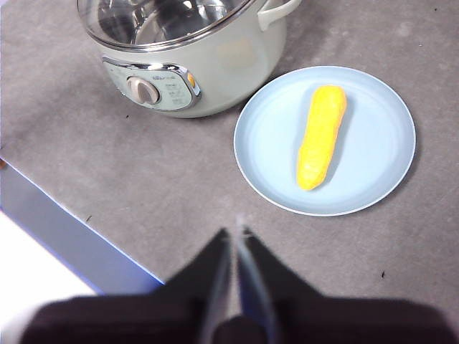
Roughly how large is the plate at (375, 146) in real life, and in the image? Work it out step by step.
Physical size ≈ 19.9 cm
Opposite edges: (234, 141), (415, 141)
Size in the image = 415 − 234 = 181 px
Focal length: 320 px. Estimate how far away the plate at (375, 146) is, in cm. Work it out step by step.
Depth = focal length × physical size / size in the image = 320 × 19.9 / 181 = 35.2 cm
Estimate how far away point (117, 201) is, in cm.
41.6
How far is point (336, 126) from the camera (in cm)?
36.4
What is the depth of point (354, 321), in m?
0.054
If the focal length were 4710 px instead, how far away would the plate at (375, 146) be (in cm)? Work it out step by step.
Depth = focal length × physical size / size in the image = 4710 × 19.9 / 181 = 517.8 cm
